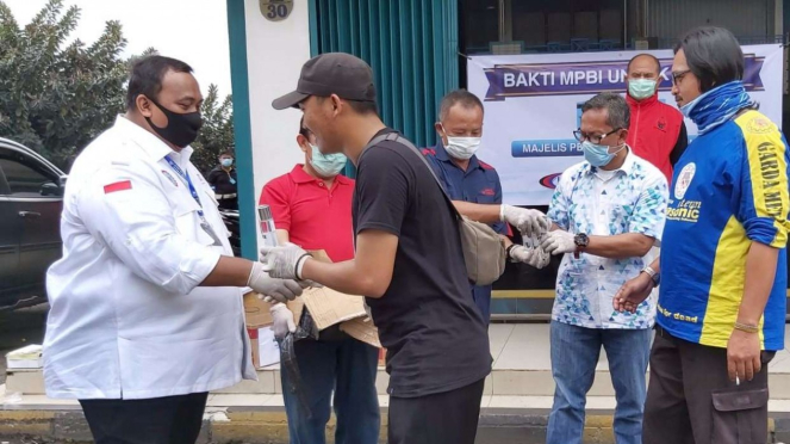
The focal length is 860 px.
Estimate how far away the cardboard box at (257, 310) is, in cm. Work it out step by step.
Edges: (253, 291), (253, 328)
Actual size ≈ 16.9 cm
Apparent size = 328 − 291 = 37 px
Depth = focal length × actual size / apparent size = 860 × 16.9 / 37 = 392.8 cm
